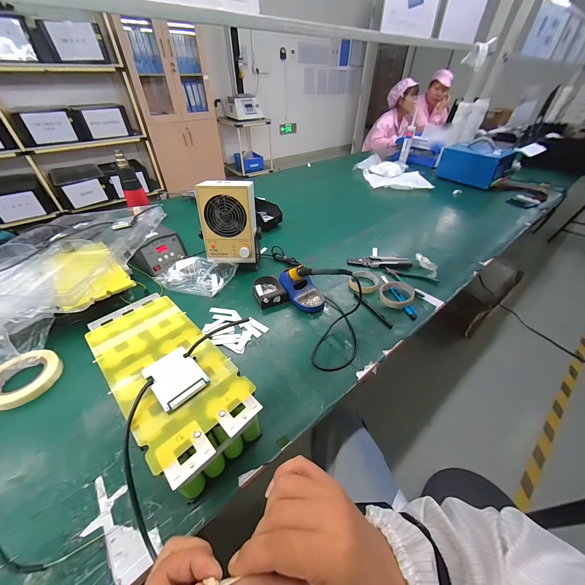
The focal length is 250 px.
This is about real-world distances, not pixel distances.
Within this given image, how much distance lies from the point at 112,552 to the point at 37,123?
2.749 m

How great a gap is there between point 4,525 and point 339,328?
0.605 meters

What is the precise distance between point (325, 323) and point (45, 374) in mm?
585

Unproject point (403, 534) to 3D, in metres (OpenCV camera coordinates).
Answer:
(0.099, 0.216, 0.220)

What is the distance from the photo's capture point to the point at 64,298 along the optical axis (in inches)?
19.48

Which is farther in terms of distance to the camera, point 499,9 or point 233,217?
point 499,9

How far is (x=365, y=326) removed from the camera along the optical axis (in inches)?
23.43

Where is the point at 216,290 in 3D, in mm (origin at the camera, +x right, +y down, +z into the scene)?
(-215, -7, 695)

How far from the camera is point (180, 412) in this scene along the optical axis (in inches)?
12.24

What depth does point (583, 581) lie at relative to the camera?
0.242 metres

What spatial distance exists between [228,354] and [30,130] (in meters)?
2.581

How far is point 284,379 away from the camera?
1.618 ft

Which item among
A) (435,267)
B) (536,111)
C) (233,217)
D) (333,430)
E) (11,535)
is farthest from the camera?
(536,111)

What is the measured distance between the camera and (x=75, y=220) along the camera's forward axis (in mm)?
809

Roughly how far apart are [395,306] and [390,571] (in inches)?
20.95

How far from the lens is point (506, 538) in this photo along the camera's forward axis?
0.259 meters

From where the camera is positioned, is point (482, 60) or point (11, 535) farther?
point (482, 60)

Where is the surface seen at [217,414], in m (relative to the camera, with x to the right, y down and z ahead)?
(-0.094, 0.152, 0.308)

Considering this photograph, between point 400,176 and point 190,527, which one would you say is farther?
point 400,176

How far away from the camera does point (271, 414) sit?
43.8 centimetres

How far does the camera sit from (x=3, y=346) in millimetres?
473

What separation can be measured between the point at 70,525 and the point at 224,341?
1.104ft

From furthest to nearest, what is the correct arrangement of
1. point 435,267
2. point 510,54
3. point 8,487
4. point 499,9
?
point 510,54 → point 499,9 → point 435,267 → point 8,487
